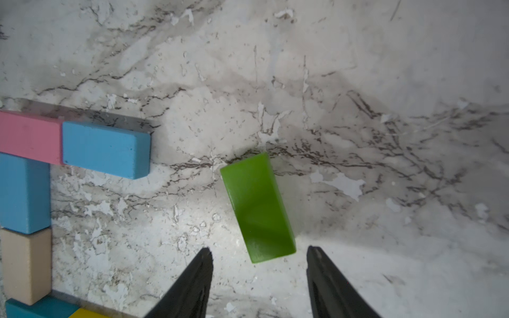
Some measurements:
(1) teleop check: sideways distance from claw to the green block @ column 248, row 177? [meters]
Solution: Left 0.005 meters
(2) how far up or down should you move the gripper, in its own frame, to line up on the green block @ column 248, row 177? [meters]
Solution: Up 0.031 meters
(3) Estimate how far the teal wooden block @ column 50, row 307 sits to the left or right of the gripper tips. [meters]
Solution: Left 0.178 meters
(4) Advance the TCP 0.04 meters along its approach direction: would it remain short of the teal wooden block @ column 50, row 307?
Solution: No
(5) How far ahead of the fingertips, in the direction they point, is the green block @ column 248, row 177? [meters]
Solution: ~0.027 meters
(6) From the hand camera, give the teal wooden block @ column 50, row 307's vertical offset from the gripper centerline. [meters]
Solution: Down 0.088 meters
